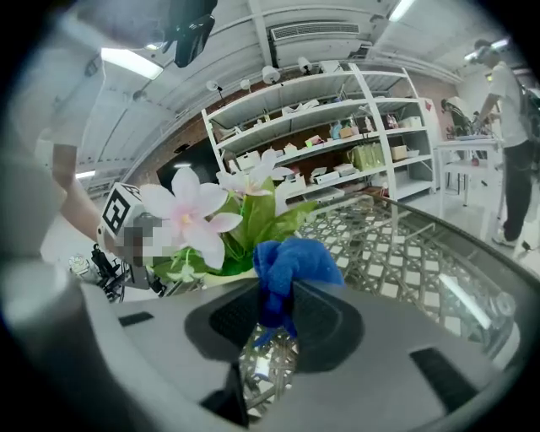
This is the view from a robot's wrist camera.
the bunched blue cloth at x=291, y=261 depth value: 0.098 m.
camera depth of the point at x=364, y=261: 0.178 m.
depth order the point at x=375, y=119 vs the point at x=261, y=200 - farther: The point at x=375, y=119.
